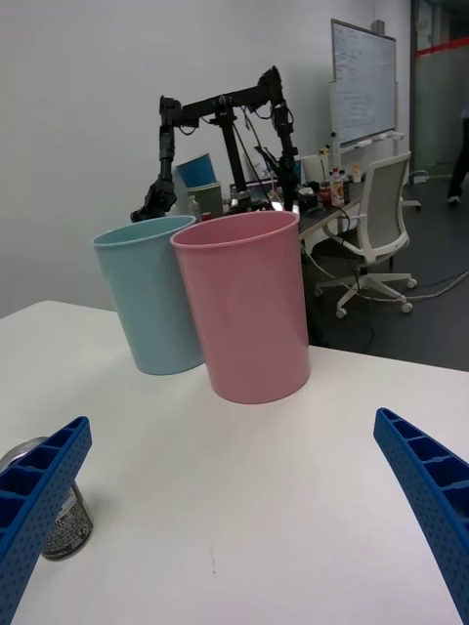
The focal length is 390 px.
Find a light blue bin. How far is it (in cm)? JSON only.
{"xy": [144, 278], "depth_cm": 54.5}
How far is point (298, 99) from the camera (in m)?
3.157
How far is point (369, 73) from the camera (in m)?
3.584
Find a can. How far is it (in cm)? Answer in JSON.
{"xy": [73, 523], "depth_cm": 34.8}
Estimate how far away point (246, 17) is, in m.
2.518
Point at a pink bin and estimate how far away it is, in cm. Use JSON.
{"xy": [244, 291], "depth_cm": 43.6}
